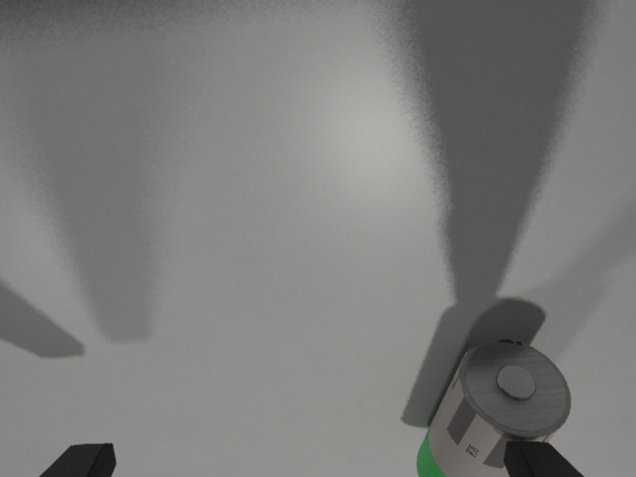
Measured in 3D, the distance from the battery at [486, 418] to the point at [329, 420] is 5.3 centimeters.
Measured from the camera, the closer of the point at [334, 390] and the point at [127, 288] is the point at [127, 288].
Between the point at [329, 420] and the point at [596, 231], the one closer to the camera is the point at [596, 231].
From the viewpoint of this photo, the point at [69, 246] is 10.4 centimeters away.
